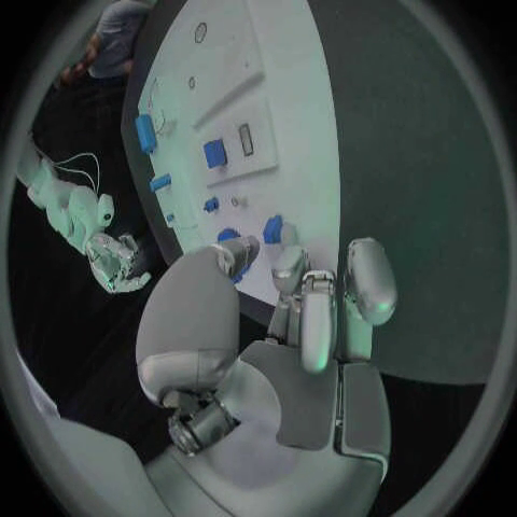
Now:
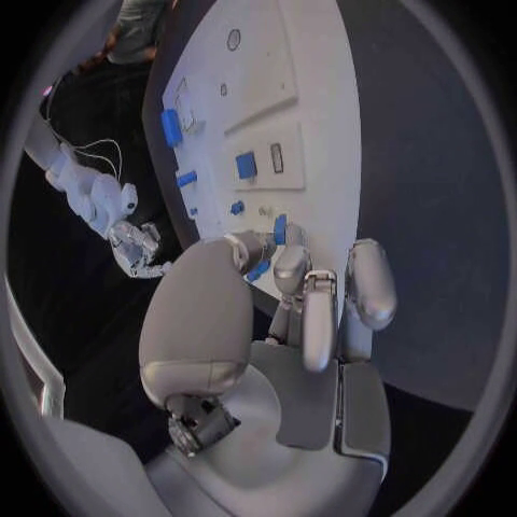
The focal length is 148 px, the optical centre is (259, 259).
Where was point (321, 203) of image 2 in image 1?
[297, 180]
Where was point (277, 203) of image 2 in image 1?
[250, 190]
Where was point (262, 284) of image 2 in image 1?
[244, 287]
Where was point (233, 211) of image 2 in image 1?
[207, 209]
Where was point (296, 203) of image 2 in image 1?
[270, 185]
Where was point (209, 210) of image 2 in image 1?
[185, 213]
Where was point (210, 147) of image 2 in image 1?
[182, 144]
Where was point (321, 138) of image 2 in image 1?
[290, 109]
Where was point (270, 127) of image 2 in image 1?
[238, 109]
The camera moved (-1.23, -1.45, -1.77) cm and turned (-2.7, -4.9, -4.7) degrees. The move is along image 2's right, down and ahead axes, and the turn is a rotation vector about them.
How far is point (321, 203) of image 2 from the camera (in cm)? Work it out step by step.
In image 1: (297, 180)
Lens distortion: too large to triangulate
Depth by eye ≈ 13.4 cm
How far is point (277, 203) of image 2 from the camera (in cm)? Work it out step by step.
In image 1: (250, 190)
Lens distortion: too large to triangulate
Depth by eye ≈ 17.2 cm
